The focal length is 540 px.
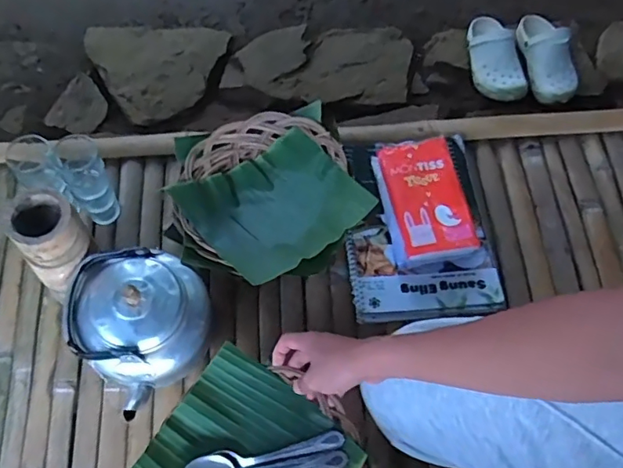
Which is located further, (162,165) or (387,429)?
(162,165)

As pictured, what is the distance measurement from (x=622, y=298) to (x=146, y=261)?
0.523 metres

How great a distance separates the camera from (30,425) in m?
0.707

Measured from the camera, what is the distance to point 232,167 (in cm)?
82.5

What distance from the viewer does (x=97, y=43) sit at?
4.697ft

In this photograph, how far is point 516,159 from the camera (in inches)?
37.12

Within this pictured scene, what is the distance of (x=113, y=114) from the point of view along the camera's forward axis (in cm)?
138.3

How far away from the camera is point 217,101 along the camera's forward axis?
1412mm

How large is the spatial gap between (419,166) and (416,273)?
0.168m

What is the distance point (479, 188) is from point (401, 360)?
0.469 metres

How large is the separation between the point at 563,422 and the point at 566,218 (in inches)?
18.50

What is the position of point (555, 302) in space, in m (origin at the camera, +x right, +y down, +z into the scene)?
(0.187, 0.054, 0.429)

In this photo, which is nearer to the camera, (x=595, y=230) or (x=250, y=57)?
(x=595, y=230)

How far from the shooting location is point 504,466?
54.4 centimetres

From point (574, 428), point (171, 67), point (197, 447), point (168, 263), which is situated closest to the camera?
point (574, 428)

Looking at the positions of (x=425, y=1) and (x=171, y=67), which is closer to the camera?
(x=171, y=67)

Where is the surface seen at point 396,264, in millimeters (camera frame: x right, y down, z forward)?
(125, 47, 821)

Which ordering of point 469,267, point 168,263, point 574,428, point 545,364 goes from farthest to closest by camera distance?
point 469,267 > point 168,263 > point 574,428 > point 545,364

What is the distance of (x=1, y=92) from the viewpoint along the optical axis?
56.81 inches

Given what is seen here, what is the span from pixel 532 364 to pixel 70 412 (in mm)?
601

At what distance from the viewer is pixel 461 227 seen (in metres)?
0.819

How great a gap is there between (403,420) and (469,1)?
1521 mm

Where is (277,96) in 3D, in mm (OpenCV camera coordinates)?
(-88, -340, 1378)
